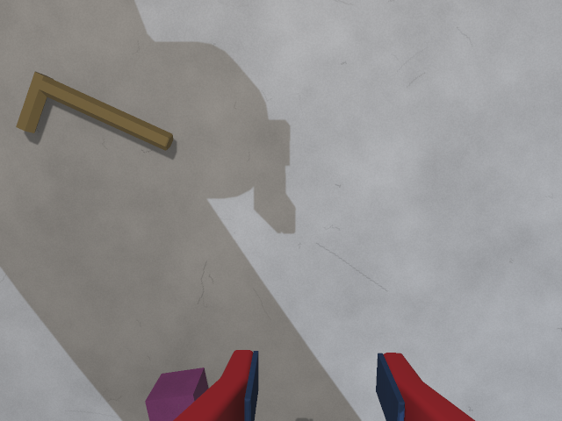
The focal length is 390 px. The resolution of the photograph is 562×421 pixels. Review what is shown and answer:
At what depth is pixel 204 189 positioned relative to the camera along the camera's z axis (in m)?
0.212

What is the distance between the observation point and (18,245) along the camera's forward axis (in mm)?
220

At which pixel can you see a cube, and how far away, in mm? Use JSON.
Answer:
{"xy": [175, 393], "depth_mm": 206}

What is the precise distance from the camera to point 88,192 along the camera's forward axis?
214 millimetres

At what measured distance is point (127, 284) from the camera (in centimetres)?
22.2

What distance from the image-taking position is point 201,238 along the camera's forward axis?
0.216 m

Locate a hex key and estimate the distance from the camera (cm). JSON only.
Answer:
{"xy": [87, 107], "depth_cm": 19.9}

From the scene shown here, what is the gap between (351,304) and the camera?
220mm

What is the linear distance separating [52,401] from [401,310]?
0.710 ft

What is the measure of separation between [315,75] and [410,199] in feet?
0.275

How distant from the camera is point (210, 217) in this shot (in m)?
0.215

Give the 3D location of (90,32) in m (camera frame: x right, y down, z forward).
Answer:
(-0.100, -0.094, 0.202)

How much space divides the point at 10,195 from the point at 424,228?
0.759 feet

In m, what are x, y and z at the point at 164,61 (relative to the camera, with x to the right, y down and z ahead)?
(-0.061, -0.079, 0.203)

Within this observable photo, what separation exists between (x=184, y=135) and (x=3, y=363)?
0.578 feet

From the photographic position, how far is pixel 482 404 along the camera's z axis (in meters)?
0.226

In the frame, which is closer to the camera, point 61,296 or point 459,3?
point 459,3

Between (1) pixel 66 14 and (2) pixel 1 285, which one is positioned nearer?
(1) pixel 66 14
